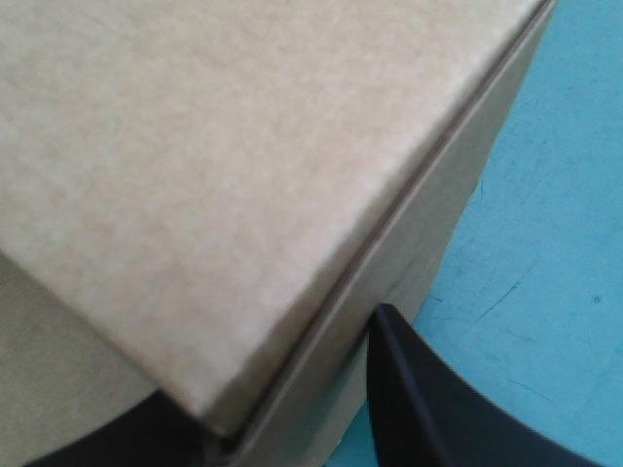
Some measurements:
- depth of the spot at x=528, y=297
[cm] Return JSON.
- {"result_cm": 24.0}
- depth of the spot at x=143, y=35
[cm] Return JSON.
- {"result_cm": 9.0}
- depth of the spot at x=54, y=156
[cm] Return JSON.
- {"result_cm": 7.9}
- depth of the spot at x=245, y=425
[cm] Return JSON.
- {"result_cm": 6.9}
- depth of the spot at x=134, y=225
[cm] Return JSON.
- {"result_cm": 7.2}
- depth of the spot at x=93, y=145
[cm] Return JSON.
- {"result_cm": 7.9}
